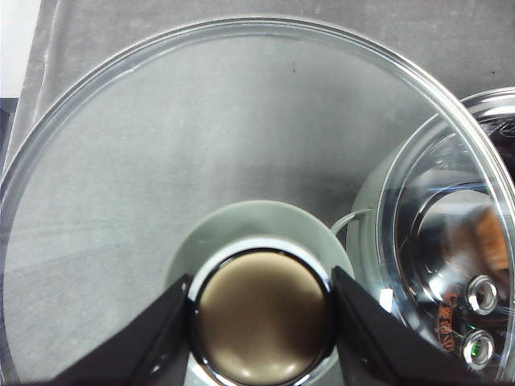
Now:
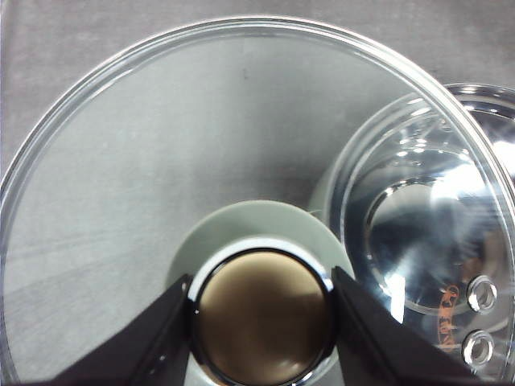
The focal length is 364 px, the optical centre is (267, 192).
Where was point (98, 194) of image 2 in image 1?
[143, 179]
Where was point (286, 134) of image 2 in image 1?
[332, 130]
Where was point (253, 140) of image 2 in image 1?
[297, 134]
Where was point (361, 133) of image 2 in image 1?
[418, 133]
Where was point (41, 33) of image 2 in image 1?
[96, 18]
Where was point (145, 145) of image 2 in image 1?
[190, 134]
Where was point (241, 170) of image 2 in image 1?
[283, 164]
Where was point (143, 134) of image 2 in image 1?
[189, 123]
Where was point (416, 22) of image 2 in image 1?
[476, 20]
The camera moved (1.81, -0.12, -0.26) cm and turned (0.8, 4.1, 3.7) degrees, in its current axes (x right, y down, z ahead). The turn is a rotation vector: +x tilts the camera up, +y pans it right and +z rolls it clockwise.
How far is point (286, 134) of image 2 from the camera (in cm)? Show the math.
In image 1: (332, 130)
Lens distortion: small
With the camera's turn undone = (332, 130) rotated by (-0.8, -4.1, -3.7) degrees = (301, 133)
Disparity in x = 301 − 286 = 15 px
Pixels from centre = 301 − 267 = 34 px
Depth = (focal length × move right − pixels from centre × move ahead) ÷ disparity = (364 × 1.81 − 34 × (-0.26)) ÷ 15 = (658.84 − (-8.84)) ÷ 15 = 667.68 ÷ 15 = 44.5 cm
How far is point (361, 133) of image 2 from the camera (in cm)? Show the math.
In image 1: (418, 133)
Lens distortion: small
With the camera's turn undone = (418, 133) rotated by (-0.8, -4.1, -3.7) degrees = (384, 131)
Disparity in x = 384 − 361 = 23 px
Pixels from centre = 384 − 267 = 117 px
Depth = (focal length × move right − pixels from centre × move ahead) ÷ disparity = (364 × 1.81 − 117 × (-0.26)) ÷ 23 = (658.84 − (-30.42)) ÷ 23 = 689.26 ÷ 23 = 30.0 cm
